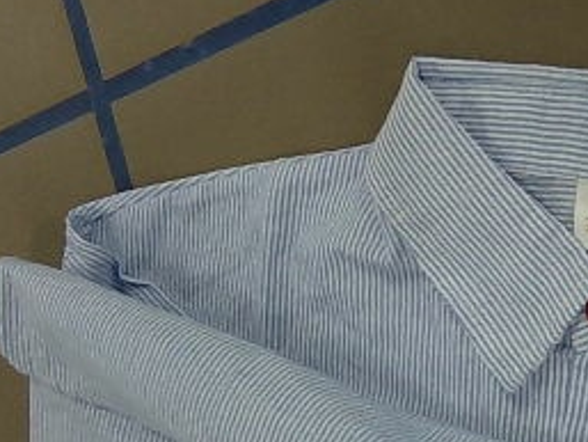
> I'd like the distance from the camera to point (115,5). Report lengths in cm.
47.4 centimeters
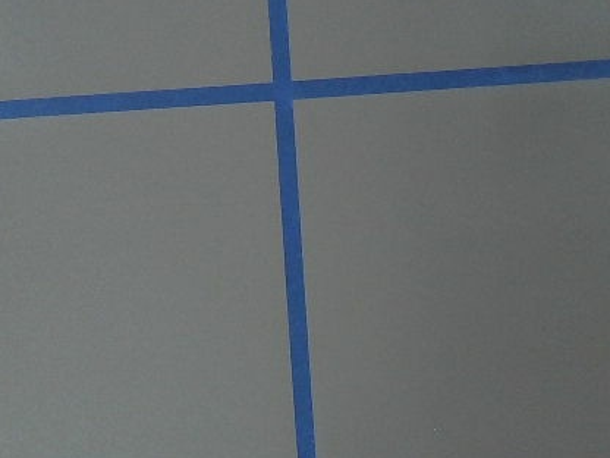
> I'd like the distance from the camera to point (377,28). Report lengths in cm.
36.8 centimeters
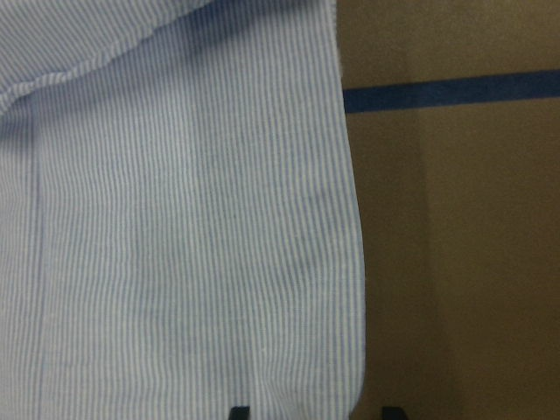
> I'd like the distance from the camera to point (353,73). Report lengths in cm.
16.3 centimeters
